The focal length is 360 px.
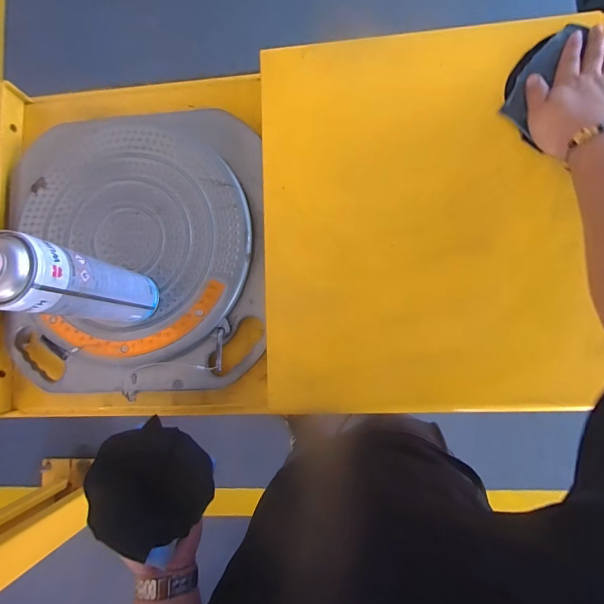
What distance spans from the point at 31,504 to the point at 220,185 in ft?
4.943

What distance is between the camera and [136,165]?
0.494 metres

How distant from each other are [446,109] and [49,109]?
0.611 meters

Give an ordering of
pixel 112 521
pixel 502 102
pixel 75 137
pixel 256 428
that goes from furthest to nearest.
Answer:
pixel 256 428
pixel 75 137
pixel 502 102
pixel 112 521

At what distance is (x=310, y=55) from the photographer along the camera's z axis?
0.493 meters

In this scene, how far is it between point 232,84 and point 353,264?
0.336 meters

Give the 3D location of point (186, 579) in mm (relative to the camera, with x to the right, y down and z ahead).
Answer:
(-136, 328, 426)

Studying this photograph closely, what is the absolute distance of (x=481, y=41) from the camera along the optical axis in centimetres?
47.1

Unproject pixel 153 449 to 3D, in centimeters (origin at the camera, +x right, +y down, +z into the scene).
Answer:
(-17.8, 17.7, 43.3)

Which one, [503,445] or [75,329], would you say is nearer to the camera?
[75,329]

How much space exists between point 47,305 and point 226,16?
101.85 inches

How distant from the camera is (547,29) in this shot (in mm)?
455

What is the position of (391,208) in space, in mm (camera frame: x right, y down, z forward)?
(122, -127, 491)

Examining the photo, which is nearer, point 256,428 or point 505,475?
point 505,475

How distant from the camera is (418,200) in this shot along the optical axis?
0.486 m

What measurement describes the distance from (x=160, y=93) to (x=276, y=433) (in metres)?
0.870

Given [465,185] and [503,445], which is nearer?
[465,185]

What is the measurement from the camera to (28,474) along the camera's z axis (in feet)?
5.575

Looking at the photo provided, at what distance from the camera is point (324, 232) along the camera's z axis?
1.571 ft

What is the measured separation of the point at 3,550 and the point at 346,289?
1.366 m

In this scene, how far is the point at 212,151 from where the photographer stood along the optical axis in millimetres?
493

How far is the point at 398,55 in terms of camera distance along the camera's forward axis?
0.490 meters

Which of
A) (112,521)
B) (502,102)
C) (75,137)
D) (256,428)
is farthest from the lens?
(256,428)
